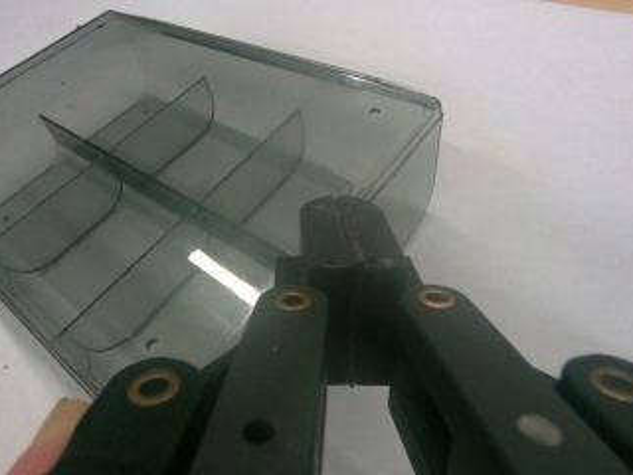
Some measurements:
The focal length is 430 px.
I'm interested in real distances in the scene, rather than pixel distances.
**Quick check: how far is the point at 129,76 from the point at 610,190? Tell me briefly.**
21.7 centimeters or so.

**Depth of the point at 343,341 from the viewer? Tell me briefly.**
Approximately 8.1 centimeters.

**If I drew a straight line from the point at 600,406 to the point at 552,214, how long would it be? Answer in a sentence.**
The distance is about 12.3 centimeters.

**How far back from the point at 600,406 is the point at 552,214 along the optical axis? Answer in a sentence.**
I'd say 10.7 centimeters.

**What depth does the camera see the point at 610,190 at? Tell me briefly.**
Roughly 16.4 centimeters from the viewpoint.

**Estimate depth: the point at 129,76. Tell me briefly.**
About 20.9 centimeters from the camera.

